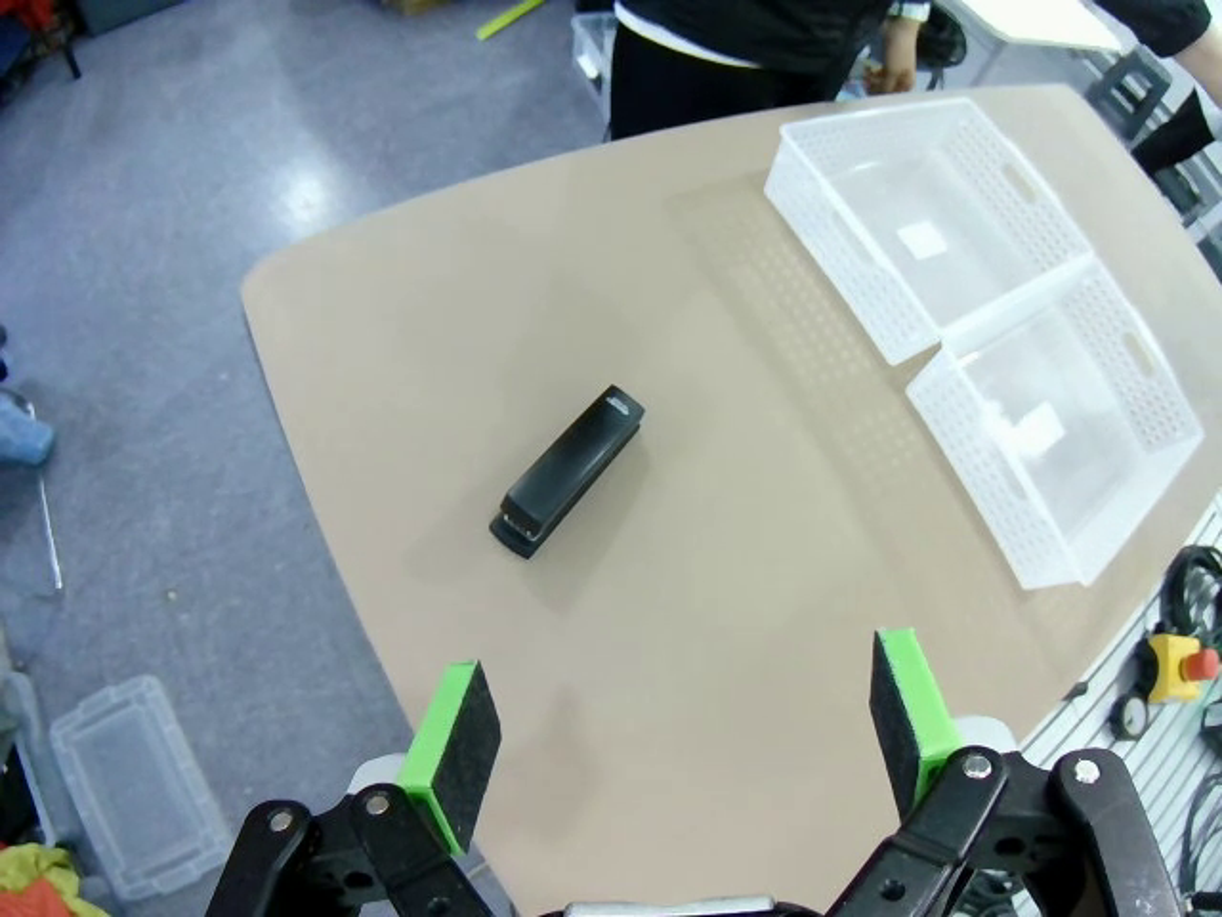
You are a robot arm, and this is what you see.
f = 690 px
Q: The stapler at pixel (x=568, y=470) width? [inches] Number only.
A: 1.3
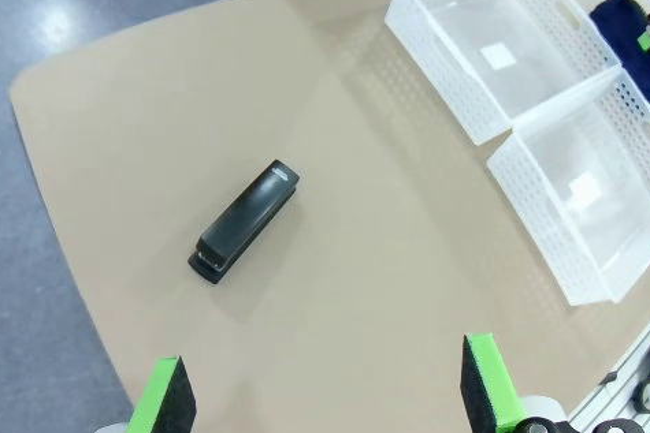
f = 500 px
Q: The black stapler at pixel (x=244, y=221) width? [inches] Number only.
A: 1.4
